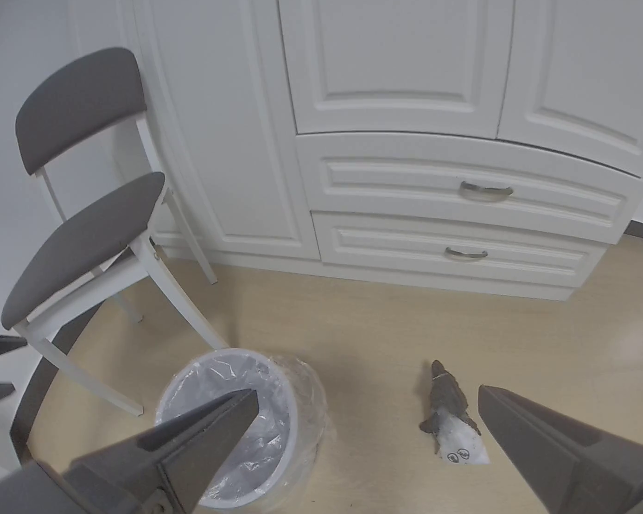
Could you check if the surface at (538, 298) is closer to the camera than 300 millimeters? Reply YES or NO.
NO
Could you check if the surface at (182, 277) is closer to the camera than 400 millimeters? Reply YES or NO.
NO
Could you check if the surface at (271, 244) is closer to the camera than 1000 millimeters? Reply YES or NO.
YES
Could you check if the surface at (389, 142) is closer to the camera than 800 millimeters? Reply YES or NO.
YES
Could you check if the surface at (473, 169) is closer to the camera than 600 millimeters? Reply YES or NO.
YES
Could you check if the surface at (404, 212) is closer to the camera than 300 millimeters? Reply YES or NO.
NO
